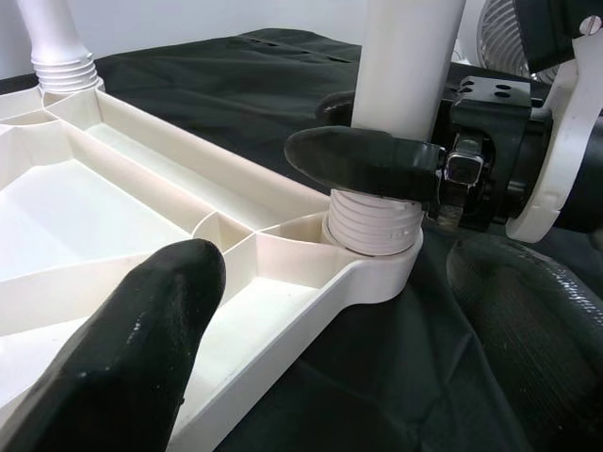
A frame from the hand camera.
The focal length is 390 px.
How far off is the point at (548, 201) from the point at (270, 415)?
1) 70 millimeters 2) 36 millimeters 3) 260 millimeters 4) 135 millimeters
4) 135 millimeters
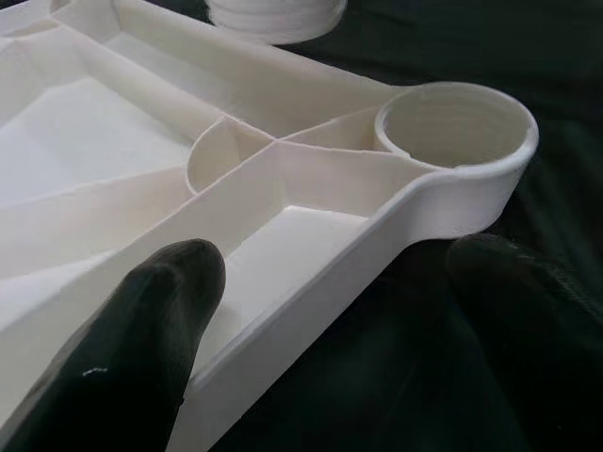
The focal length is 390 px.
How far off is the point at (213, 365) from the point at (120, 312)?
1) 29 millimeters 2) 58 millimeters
1) 29 millimeters
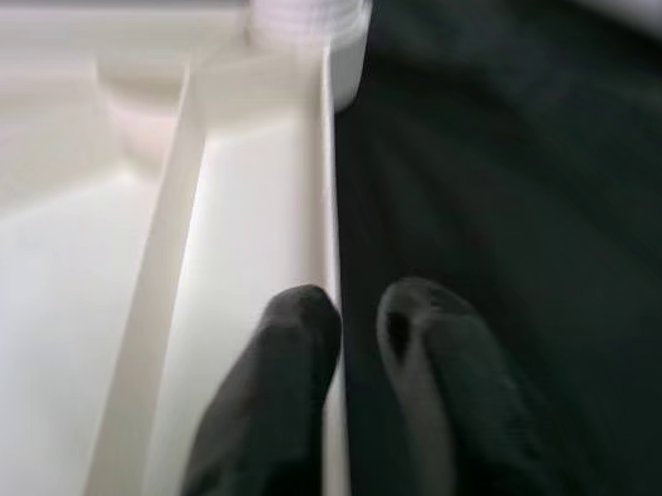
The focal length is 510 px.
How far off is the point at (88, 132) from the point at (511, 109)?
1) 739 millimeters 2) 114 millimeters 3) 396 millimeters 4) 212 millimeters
4) 212 millimeters
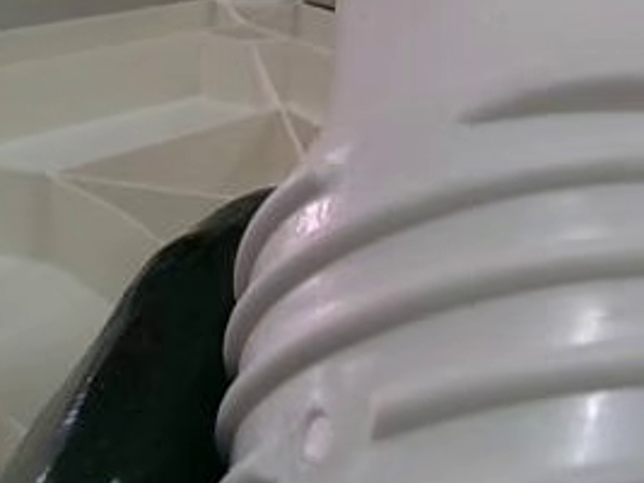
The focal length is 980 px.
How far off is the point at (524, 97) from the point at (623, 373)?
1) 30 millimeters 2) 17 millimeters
2) 17 millimeters
